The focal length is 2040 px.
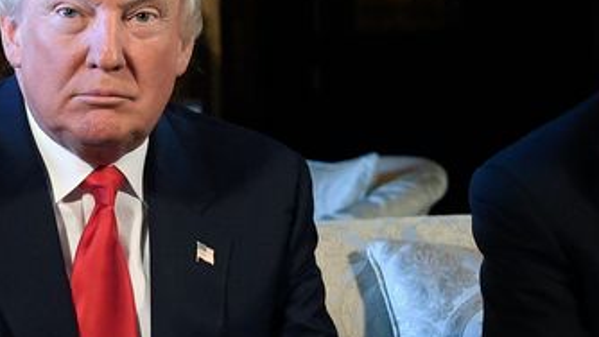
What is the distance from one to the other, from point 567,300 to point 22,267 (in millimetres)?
716

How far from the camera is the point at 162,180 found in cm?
236

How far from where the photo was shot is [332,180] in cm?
383

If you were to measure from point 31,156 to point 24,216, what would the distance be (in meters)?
0.08

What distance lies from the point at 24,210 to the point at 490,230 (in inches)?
26.0

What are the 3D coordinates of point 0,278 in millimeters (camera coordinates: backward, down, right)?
(-2246, 121, -328)

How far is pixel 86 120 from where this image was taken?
2.24 metres

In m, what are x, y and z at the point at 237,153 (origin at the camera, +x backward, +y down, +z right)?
(-2.44, -0.02, -0.07)

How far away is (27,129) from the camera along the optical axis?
2.33 meters

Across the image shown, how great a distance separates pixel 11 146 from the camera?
2.33 metres

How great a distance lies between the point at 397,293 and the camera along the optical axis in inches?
115

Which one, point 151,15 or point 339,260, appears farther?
point 339,260

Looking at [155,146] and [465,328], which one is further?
[465,328]

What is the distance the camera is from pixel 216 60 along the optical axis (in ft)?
34.0

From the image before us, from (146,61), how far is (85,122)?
9 cm

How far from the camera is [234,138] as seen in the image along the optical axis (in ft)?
8.05

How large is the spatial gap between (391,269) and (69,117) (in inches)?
31.9

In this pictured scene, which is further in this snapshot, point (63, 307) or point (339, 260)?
point (339, 260)

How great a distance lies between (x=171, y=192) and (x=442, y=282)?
67 centimetres

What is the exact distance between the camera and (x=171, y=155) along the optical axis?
2.40 m

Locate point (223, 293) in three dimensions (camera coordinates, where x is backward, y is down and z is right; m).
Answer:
(-2.33, 0.14, -0.09)
